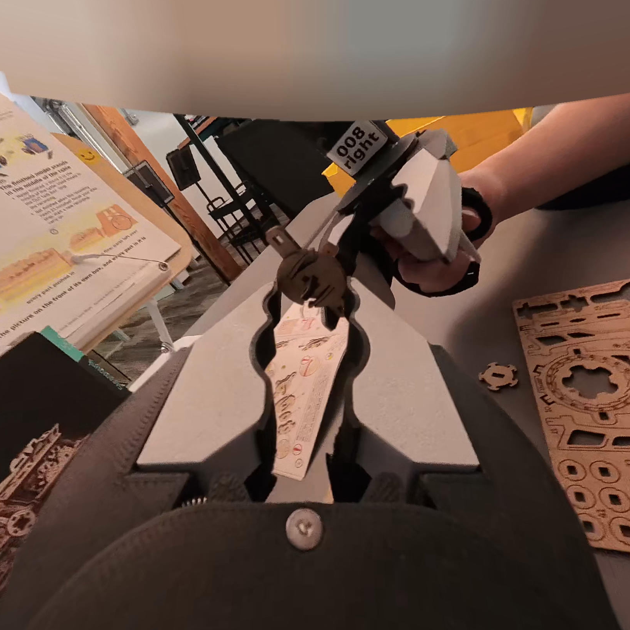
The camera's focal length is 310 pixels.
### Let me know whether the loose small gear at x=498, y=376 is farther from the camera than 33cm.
no

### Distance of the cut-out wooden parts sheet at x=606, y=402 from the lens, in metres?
0.167m

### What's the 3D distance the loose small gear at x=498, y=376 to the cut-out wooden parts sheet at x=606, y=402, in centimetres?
5.5cm

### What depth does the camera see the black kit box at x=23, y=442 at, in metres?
0.239m

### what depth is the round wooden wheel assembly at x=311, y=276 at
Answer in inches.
5.2in

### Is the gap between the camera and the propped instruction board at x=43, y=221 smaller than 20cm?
no

